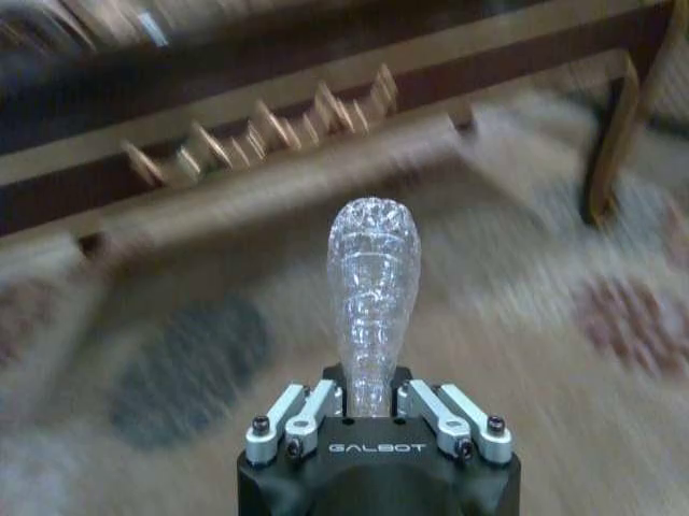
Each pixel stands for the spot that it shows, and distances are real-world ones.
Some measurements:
Q: distance between pixel (99, 447) and pixel (505, 382)?
Answer:
approx. 75.7 cm
Q: distance between pixel (629, 399) and pixel (289, 91)?
Answer:
approx. 65.1 cm
Q: distance between pixel (522, 420) and pixel (128, 413)?
Answer:
approx. 74.1 cm
